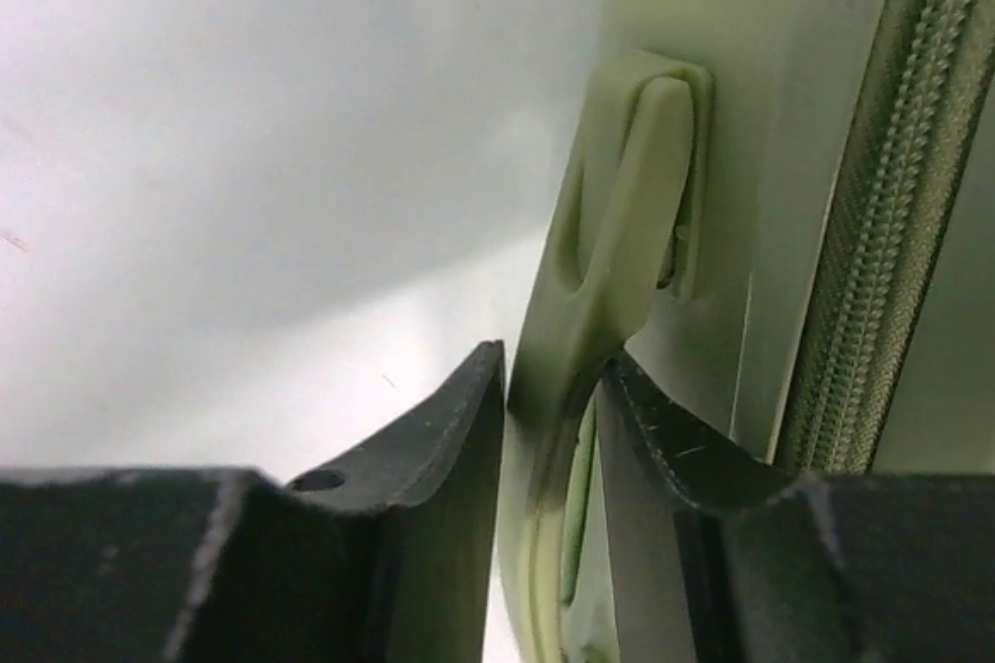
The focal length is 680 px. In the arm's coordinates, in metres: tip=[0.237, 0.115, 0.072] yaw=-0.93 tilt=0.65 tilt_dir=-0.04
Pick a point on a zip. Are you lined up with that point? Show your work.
Zip: at (903, 205)
Where the gripper would land if it went straight down: (455, 250)
Error right in the picture ≈ 0.028 m
Error up in the picture ≈ 0.045 m
Picture right, in the arm's axes = (cos(yaw), sin(yaw)) = (cos(-0.93), sin(-0.93)) = (0.598, -0.802)
Picture up, in the arm's axes = (-sin(yaw), cos(yaw)) = (0.802, 0.598)
Move = error right × picture right + error up × picture up = 0.028 × (0.598, -0.802) + 0.045 × (0.802, 0.598) = (0.053, 0.004) m
New position = tip + move = (0.237, 0.115) + (0.053, 0.004) = (0.290, 0.119) m
Length of the move = √(0.053² + 0.004²) = 0.053 m
Lined up (within 0.02 m)? 0.053 ≥ 0.02, so no
